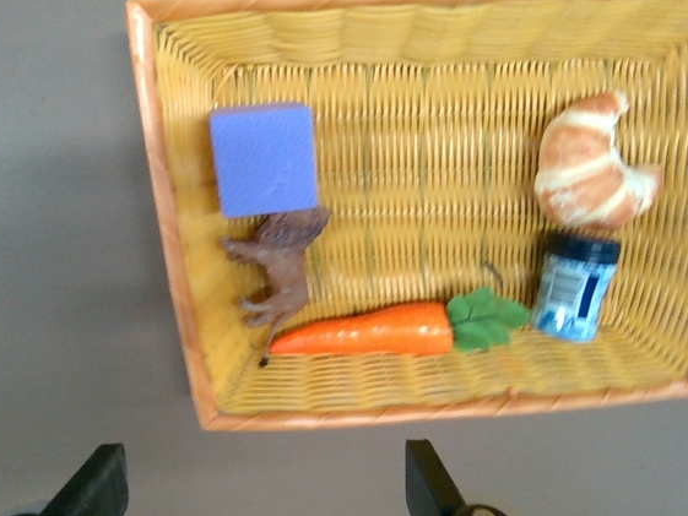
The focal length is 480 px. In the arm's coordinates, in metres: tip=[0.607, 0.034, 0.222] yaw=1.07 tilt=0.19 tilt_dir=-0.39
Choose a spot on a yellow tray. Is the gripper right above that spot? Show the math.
Yellow tray: pixel (434, 82)
Going straight down, the gripper lands at: (275, 277)
Error right in the picture ≈ 0.117 m
Error up in the picture ≈ 0.134 m
Picture right, in the arm's axes = (cos(yaw), sin(yaw)) = (cos(1.07), sin(1.07)) = (0.480, 0.877)
Picture up, in the arm's axes = (-sin(yaw), cos(yaw)) = (-0.877, 0.480)
Move = error right × picture right + error up × picture up = 0.117 × (0.480, 0.877) + 0.134 × (-0.877, 0.480) = (-0.061, 0.167) m
Target = tip + move = (0.607, 0.034) + (-0.061, 0.167) = (0.546, 0.201) m
Length of the move = √((-0.061)² + 0.167²) = 0.178 m
Lined up (within 0.02 m)? 0.178 ≥ 0.02, so no
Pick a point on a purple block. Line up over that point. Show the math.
Purple block: pixel (263, 144)
Going straight down, the gripper lands at: (275, 277)
Error right in the picture ≈ -0.004 m
Error up in the picture ≈ 0.096 m
Picture right, in the arm's axes = (cos(yaw), sin(yaw)) = (cos(1.07), sin(1.07)) = (0.480, 0.877)
Picture up, in the arm's axes = (-sin(yaw), cos(yaw)) = (-0.877, 0.480)
Move = error right × picture right + error up × picture up = -0.004 × (0.480, 0.877) + 0.096 × (-0.877, 0.480) = (-0.086, 0.043) m
Target = tip + move = (0.607, 0.034) + (-0.086, 0.043) = (0.521, 0.077) m
Length of the move = √((-0.086)² + 0.043²) = 0.096 m
Lined up already (within 0.02 m)? 0.096 ≥ 0.02, so no
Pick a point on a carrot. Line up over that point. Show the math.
Carrot: pixel (415, 327)
Going straight down, the gripper lands at: (275, 277)
Error right in the picture ≈ 0.106 m
Error up in the picture ≈ -0.044 m
Picture right, in the arm's axes = (cos(yaw), sin(yaw)) = (cos(1.07), sin(1.07)) = (0.480, 0.877)
Picture up, in the arm's axes = (-sin(yaw), cos(yaw)) = (-0.877, 0.480)
Move = error right × picture right + error up × picture up = 0.106 × (0.480, 0.877) + (-0.044) × (-0.877, 0.480) = (0.089, 0.072) m
Target = tip + move = (0.607, 0.034) + (0.089, 0.072) = (0.696, 0.106) m
Length of the move = √(0.089² + 0.072²) = 0.114 m
Lined up already (within 0.02 m)? 0.114 ≥ 0.02, so no
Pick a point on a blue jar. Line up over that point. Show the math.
Blue jar: pixel (579, 270)
Going straight down, the gripper lands at: (275, 277)
Error right in the picture ≈ 0.221 m
Error up in the picture ≈ 0.004 m
Picture right, in the arm's axes = (cos(yaw), sin(yaw)) = (cos(1.07), sin(1.07)) = (0.480, 0.877)
Picture up, in the arm's axes = (-sin(yaw), cos(yaw)) = (-0.877, 0.480)
Move = error right × picture right + error up × picture up = 0.221 × (0.480, 0.877) + 0.004 × (-0.877, 0.480) = (0.103, 0.196) m
Target = tip + move = (0.607, 0.034) + (0.103, 0.196) = (0.710, 0.230) m
Length of the move = √(0.103² + 0.196²) = 0.221 m
Lined up already (within 0.02 m)? 0.221 ≥ 0.02, so no
